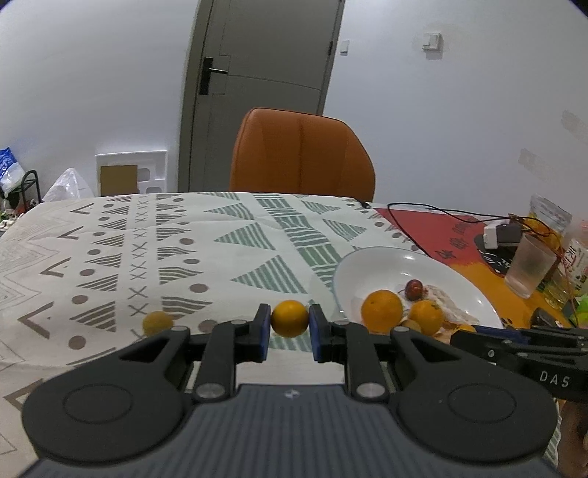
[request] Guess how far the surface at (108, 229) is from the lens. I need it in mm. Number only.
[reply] 323
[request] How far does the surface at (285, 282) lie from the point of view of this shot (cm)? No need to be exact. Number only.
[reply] 30
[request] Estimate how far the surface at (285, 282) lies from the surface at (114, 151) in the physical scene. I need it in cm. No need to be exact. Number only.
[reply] 157
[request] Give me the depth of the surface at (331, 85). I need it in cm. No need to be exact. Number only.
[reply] 153
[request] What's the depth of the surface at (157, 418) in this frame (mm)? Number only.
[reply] 45
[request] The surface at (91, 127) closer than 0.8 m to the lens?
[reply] Nope
